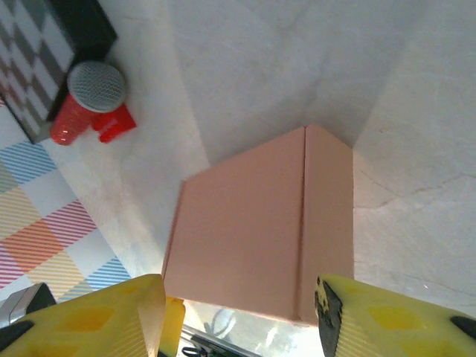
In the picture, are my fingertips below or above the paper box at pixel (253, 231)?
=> below
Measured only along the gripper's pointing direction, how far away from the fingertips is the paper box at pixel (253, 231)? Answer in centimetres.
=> approx. 7.0 centimetres
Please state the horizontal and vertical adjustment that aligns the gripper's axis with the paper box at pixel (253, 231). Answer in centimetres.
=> right 0.9 centimetres, down 2.8 centimetres
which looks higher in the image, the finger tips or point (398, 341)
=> the finger tips
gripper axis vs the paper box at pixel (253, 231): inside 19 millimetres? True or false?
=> false
